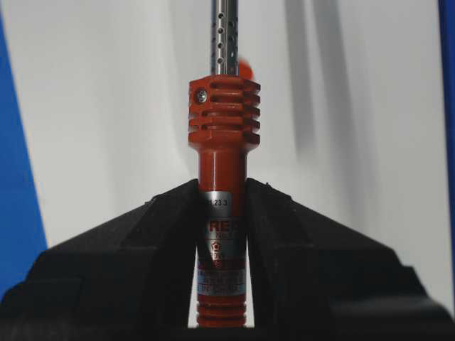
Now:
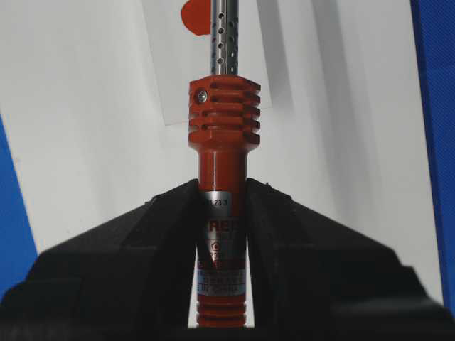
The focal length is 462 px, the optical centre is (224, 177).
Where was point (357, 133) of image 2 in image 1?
[380, 188]
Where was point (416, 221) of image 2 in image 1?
[436, 277]
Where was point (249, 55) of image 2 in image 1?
[278, 109]
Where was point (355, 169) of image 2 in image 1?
[377, 223]
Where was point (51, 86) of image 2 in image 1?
[80, 128]
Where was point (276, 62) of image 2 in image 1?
[303, 114]
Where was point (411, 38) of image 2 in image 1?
[440, 96]
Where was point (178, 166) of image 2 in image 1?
hidden
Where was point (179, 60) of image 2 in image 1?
hidden
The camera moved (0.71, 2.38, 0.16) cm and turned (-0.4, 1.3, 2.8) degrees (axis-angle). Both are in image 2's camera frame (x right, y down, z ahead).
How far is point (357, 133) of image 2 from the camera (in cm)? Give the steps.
Match in image 1: (380, 188)
Lens distortion: small
Without the rotation = (380, 188) rotated by (0.4, -1.3, -2.8) degrees = (369, 177)
Shift in y = 177 − 133 = 44 px
Pixels from centre = 177 − 177 = 0 px
Depth = (focal length × move down − pixels from centre × move ahead) / shift = (462 × 2.38 − 0 × 0.16) / 44 = (1099.56 − 0) / 44 = 1099.56 / 44 = 25.0 cm
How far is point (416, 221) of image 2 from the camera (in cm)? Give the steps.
Match in image 1: (436, 277)
Lens distortion: small
Without the rotation = (436, 277) rotated by (0.4, -1.3, -2.8) degrees = (428, 263)
Shift in y = 263 − 221 = 42 px
Pixels from centre = 263 − 177 = 86 px
Depth = (focal length × move down − pixels from centre × move ahead) / shift = (462 × 2.38 − 86 × 0.16) / 42 = (1099.56 − 13.76) / 42 = 1085.8 / 42 = 25.9 cm
